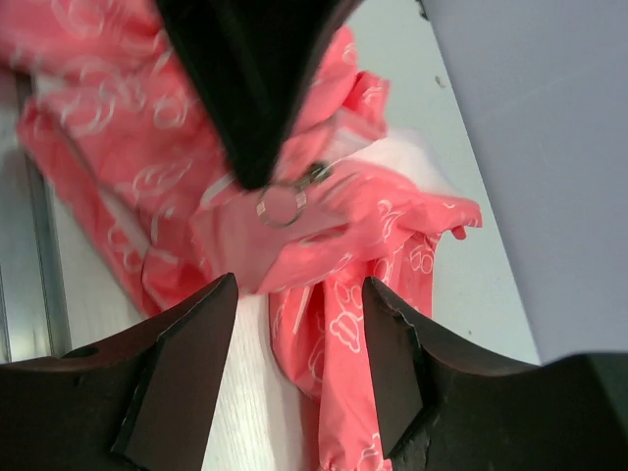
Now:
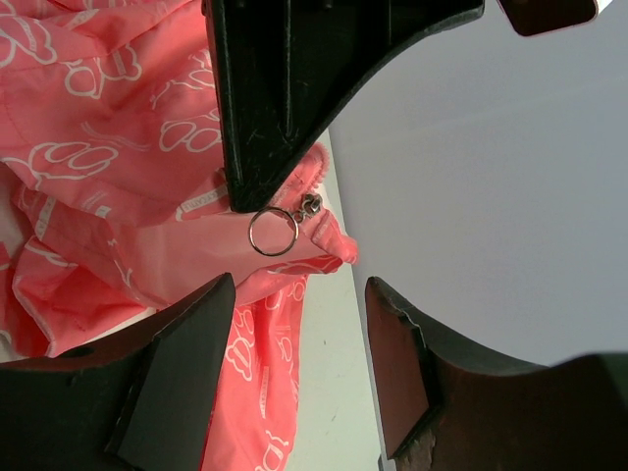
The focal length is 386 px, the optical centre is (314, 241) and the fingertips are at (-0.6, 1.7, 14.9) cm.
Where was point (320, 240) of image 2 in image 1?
[332, 203]
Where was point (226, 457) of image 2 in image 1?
[337, 422]
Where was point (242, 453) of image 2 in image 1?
[353, 418]
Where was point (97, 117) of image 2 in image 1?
[183, 138]
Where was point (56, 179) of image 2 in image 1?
[147, 196]
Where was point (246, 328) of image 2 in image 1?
[353, 303]
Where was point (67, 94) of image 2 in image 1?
[155, 128]
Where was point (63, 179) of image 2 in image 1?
[151, 195]
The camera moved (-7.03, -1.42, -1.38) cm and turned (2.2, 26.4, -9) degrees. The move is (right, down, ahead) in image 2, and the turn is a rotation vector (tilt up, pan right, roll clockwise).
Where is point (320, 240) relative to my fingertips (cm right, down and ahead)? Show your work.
Match in image 1: (332, 203)
Lens distortion: small
Without the rotation = (332, 203) rotated by (-2.2, -26.4, 9) degrees = (151, 204)
Shift in x = 151 - 320 = -169 px
Pixels from centre = 151 - 314 = -163 px
Depth = (focal length * move right - pixels from centre * move ahead) / shift = (386 * (-7.03) - (-163) * (-1.38)) / (-169) = (-2713.58 - 224.94) / (-169) = -2938.52 / (-169) = 17.4 cm
Right of the camera = (x - centre x) * depth / focal length = (320 - 314) * 17.4 / 386 = 0.3 cm
Down from the camera = (y - centre y) * depth / focal length = (240 - 241) * 17.4 / 386 = 0.0 cm
From the fingertips = (right, down, depth) - fingertips = (0.3, 0.0, 17.4) - (-0.6, 1.7, 14.9) = (0.9, -1.7, 2.5) cm
Between the fingers? no
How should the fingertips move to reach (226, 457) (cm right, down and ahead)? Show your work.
Match in image 1: (337, 422)
Lens distortion: small
Without the rotation = (337, 422) rotated by (-2.2, -26.4, 9) degrees = (114, 447)
Shift in x = 114 - 226 = -112 px
Pixels from centre = 114 - 314 = -200 px
Depth = (focal length * move right - pixels from centre * move ahead) / shift = (386 * (-7.03) - (-200) * (-1.38)) / (-112) = (-2713.58 - 276) / (-112) = -2989.58 / (-112) = 26.7 cm
Right of the camera: about -6.2 cm
Down from the camera: about 15.2 cm
From the fingertips = (right, down, depth) - fingertips = (-6.2, 15.2, 26.7) - (-0.6, 1.7, 14.9) = (-5.6, 13.5, 11.8) cm
Between the fingers? no
